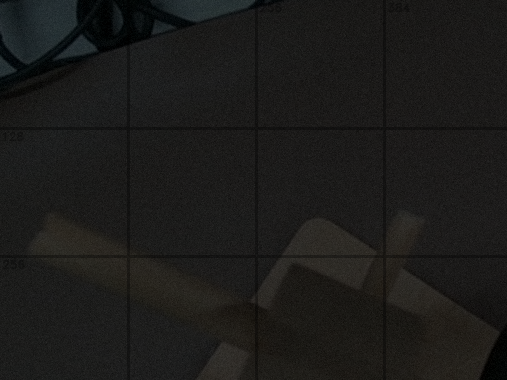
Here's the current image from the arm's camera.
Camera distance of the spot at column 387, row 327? 14.1 cm.
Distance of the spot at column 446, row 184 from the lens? 44.8 cm.
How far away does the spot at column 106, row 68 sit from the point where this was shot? 50.7 cm.
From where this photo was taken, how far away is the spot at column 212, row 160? 48.0 cm.
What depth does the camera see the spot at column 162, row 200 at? 48.0 cm.
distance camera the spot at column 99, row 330 46.7 cm.
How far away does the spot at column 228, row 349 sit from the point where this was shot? 44.1 cm.
